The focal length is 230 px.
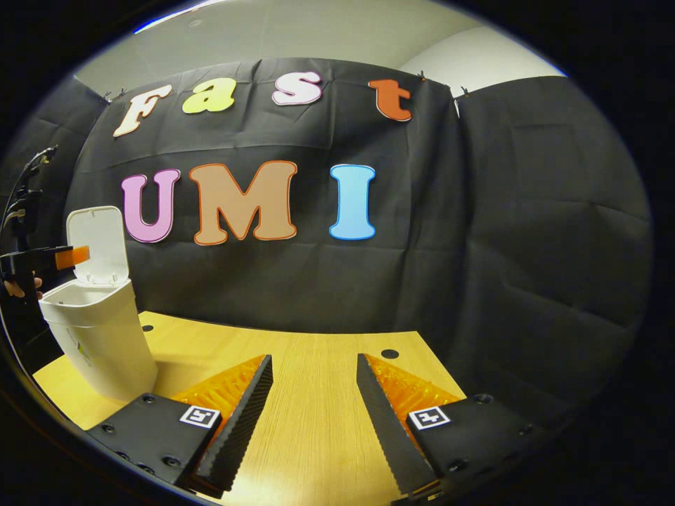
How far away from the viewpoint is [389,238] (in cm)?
77.6

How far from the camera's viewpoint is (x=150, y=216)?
645 millimetres

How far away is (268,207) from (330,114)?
441 millimetres

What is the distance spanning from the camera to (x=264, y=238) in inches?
28.57

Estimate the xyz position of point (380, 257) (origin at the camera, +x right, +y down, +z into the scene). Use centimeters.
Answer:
(14.9, 1.5, 78.4)

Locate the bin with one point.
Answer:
(98, 337)

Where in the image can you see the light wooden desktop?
[320,365]

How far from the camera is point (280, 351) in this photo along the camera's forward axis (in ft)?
2.018

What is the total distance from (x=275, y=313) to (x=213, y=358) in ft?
0.973

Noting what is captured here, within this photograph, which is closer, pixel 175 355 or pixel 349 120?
pixel 175 355

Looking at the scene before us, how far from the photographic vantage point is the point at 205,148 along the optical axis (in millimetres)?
649

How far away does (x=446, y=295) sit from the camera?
840mm

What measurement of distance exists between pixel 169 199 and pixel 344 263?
68.3cm

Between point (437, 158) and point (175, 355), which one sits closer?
point (175, 355)

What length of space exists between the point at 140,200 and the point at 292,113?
2.202 ft

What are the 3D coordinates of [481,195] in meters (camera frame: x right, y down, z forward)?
(0.555, -0.260, 0.738)

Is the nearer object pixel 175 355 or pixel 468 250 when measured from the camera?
pixel 175 355

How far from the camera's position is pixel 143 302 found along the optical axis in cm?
68.4

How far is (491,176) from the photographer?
2.254ft
